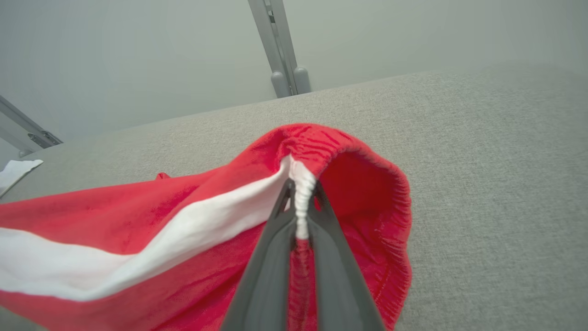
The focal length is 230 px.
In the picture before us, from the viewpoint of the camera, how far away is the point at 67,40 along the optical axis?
0.595m

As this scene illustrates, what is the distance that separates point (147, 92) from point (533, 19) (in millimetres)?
1073

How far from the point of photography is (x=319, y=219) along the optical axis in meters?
0.078

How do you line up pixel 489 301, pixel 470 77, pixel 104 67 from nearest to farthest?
pixel 489 301, pixel 470 77, pixel 104 67

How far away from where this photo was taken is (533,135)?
0.661ft

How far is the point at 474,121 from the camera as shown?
0.743 feet

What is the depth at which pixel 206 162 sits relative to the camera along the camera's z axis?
26.9cm

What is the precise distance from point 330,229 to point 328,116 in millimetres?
226

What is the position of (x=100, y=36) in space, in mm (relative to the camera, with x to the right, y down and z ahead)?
(-527, -352, 589)

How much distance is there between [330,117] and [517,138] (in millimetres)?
181

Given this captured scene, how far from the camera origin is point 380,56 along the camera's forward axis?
608 millimetres

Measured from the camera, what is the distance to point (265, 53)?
622 millimetres

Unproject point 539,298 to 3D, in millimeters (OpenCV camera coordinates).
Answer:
(150, 81, 129)

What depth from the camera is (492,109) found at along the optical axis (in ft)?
0.764

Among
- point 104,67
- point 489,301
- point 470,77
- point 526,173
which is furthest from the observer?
point 104,67

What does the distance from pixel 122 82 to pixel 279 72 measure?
503 mm

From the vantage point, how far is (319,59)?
0.630 metres

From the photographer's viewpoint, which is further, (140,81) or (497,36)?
(140,81)

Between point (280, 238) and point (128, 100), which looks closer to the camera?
point (280, 238)

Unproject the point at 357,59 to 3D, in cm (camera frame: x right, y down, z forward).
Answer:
(17.4, -29.0, 62.0)

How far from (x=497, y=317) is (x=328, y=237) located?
143 mm

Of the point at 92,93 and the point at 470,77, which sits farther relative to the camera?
the point at 92,93

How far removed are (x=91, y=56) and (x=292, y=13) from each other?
59.8cm
